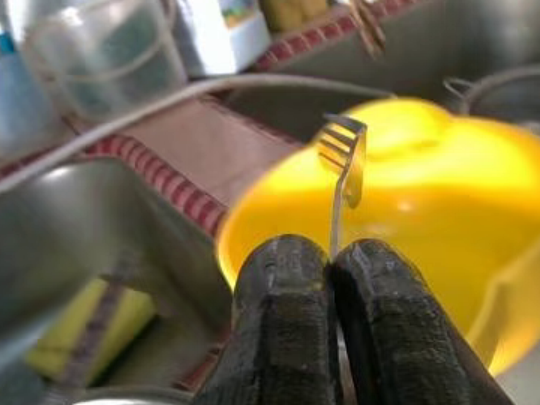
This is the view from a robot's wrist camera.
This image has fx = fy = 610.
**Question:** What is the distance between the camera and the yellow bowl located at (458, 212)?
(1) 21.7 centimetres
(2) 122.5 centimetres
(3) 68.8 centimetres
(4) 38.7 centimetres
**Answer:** 1

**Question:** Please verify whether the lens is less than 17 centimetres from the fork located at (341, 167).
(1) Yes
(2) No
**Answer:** 2

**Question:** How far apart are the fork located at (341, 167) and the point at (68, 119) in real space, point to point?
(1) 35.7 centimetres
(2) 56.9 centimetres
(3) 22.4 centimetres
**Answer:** 1

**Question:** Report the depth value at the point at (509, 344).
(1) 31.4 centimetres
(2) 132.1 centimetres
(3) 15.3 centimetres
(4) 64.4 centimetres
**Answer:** 3

